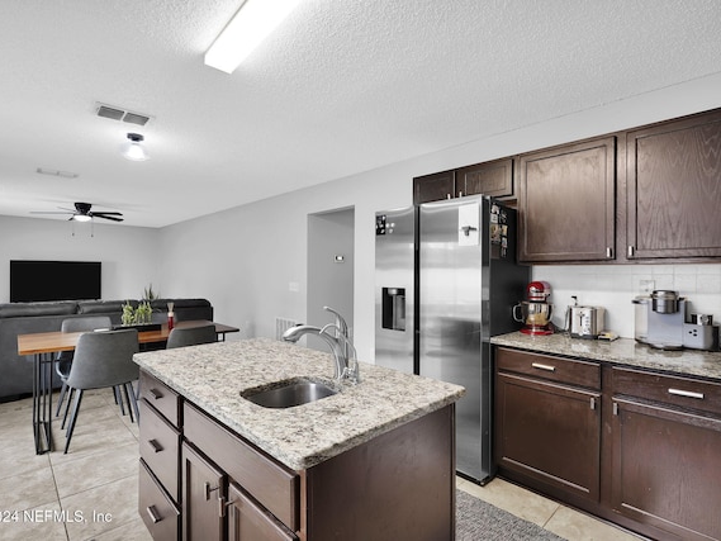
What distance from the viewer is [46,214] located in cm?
712

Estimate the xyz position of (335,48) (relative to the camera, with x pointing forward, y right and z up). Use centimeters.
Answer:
(187, -12, 107)

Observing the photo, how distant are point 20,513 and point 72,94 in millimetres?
2405

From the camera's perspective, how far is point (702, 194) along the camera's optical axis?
1.91m

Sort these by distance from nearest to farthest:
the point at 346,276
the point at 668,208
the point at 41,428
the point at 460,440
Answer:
the point at 668,208, the point at 460,440, the point at 41,428, the point at 346,276

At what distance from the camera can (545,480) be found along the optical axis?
7.19ft

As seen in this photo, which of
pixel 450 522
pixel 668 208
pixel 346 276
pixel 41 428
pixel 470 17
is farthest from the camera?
pixel 346 276

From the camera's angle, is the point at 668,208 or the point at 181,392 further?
the point at 668,208

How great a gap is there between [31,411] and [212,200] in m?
3.22

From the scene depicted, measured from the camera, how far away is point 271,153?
3.54 metres

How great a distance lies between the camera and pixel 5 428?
3.37 metres

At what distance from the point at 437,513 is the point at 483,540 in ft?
2.93

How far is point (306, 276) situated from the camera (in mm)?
4825

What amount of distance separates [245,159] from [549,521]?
362cm

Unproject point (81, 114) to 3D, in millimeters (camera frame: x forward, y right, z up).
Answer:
(2674, -1872, 1050)

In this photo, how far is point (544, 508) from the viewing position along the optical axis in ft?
7.03

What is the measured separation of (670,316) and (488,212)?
3.81ft

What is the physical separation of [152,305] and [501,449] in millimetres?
4327

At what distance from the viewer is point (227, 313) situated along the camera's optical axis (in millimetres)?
6510

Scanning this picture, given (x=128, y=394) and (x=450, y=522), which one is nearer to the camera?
(x=450, y=522)

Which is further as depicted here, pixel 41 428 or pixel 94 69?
pixel 41 428

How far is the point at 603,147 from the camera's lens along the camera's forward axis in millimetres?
2249

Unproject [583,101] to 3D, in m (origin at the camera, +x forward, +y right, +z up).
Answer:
(2.37, 1.41, 1.07)
